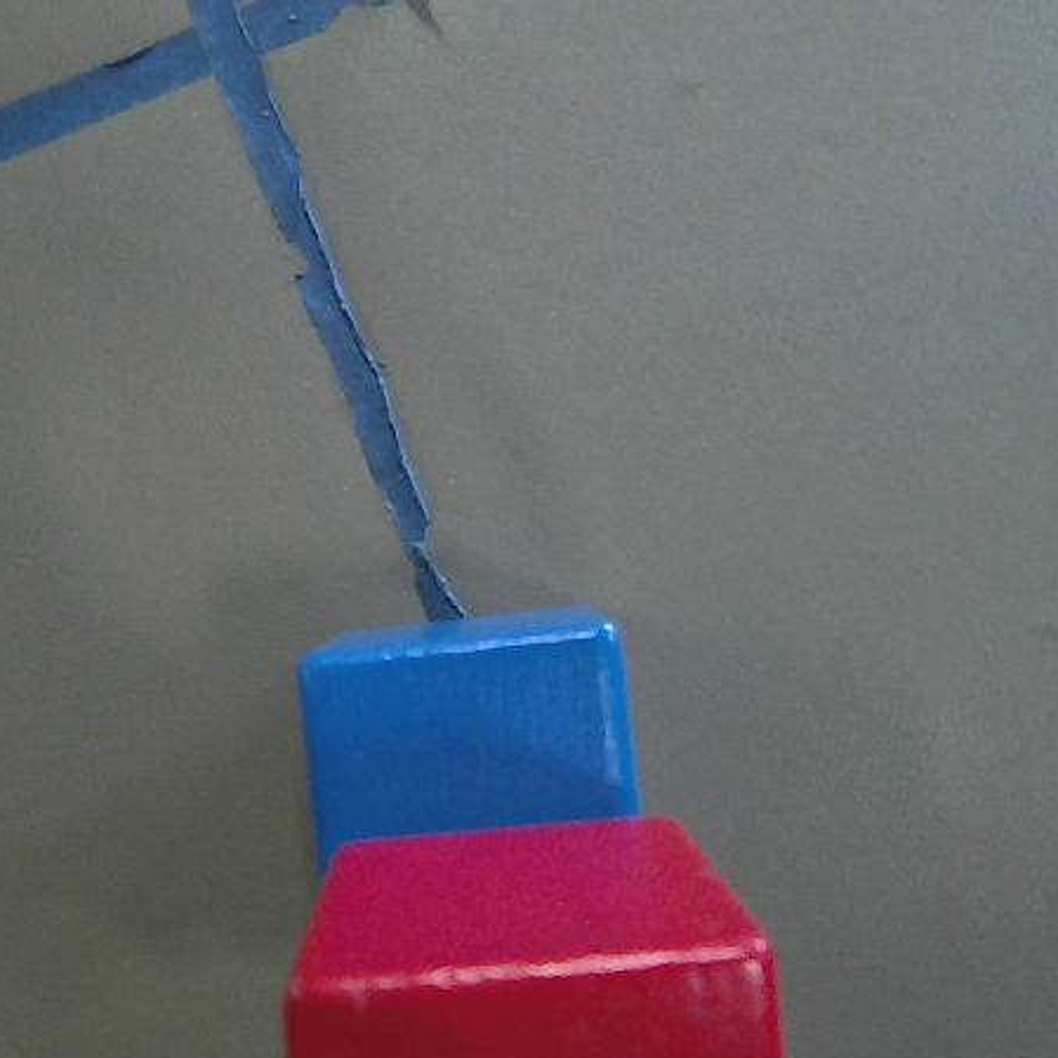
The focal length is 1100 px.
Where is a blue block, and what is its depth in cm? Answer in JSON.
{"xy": [481, 719], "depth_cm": 16.8}
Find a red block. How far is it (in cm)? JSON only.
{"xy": [547, 976], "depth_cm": 11.7}
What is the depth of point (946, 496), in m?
0.21
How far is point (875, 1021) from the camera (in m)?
0.21
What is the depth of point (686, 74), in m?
0.21
